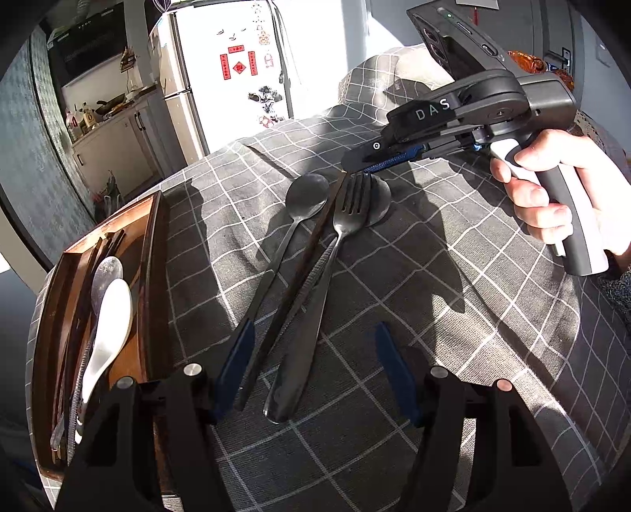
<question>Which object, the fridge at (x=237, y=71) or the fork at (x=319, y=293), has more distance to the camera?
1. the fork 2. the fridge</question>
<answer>2</answer>
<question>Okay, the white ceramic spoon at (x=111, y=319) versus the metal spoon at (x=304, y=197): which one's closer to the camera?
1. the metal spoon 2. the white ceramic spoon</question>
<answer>2</answer>
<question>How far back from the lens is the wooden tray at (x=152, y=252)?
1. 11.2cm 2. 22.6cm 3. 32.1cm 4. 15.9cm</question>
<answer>4</answer>
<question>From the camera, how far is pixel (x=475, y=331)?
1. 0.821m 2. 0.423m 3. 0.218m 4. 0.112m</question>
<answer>4</answer>
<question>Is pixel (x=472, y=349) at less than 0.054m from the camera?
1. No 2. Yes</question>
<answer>1</answer>
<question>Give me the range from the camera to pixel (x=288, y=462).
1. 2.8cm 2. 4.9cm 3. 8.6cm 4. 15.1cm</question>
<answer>3</answer>
